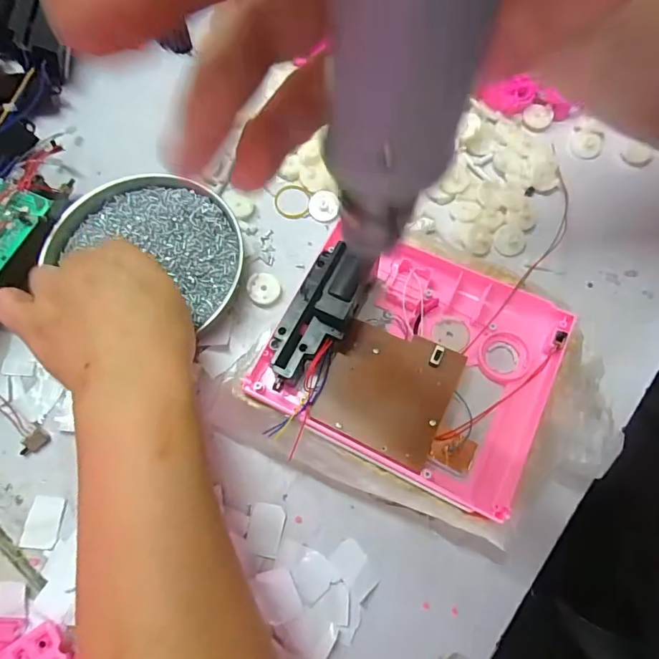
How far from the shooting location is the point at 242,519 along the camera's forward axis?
0.29m

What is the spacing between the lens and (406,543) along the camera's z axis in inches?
11.31

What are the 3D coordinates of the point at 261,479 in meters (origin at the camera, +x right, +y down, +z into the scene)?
(-0.043, 0.096, 0.298)

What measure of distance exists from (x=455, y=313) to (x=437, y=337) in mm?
20

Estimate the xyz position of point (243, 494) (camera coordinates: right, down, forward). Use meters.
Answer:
(-0.055, 0.104, 0.295)

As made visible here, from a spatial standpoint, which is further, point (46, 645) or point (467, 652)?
point (467, 652)

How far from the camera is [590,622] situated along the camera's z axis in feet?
0.96

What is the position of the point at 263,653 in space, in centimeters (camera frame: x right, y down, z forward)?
(-2.6, 12.9, 18.6)

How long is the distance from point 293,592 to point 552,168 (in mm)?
362

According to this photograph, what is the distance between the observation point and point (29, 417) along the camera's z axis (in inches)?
11.90

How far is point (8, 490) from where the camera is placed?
11.58 inches

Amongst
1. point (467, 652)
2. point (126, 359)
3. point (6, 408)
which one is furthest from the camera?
point (6, 408)

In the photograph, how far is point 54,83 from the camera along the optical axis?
380 mm

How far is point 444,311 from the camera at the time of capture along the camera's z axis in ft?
0.99

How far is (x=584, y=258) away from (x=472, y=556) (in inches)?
8.93

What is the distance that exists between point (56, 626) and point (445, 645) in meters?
0.21

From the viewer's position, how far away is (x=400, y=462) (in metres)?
0.26

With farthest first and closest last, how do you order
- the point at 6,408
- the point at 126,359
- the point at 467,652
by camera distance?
the point at 6,408, the point at 467,652, the point at 126,359

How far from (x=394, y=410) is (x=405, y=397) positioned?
10 mm

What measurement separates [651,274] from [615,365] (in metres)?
0.08

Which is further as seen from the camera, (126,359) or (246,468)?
(246,468)

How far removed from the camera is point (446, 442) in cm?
27.3

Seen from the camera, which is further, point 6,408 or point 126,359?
point 6,408
